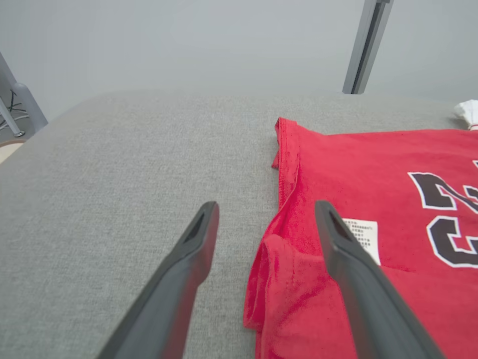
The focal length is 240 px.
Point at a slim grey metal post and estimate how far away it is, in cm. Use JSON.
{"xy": [375, 13], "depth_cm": 61.1}
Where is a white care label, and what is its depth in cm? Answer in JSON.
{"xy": [362, 228], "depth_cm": 18.2}
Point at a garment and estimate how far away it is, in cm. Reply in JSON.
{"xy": [473, 196], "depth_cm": 21.7}
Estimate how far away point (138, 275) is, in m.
0.164
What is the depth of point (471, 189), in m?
0.223
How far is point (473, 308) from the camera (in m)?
0.145
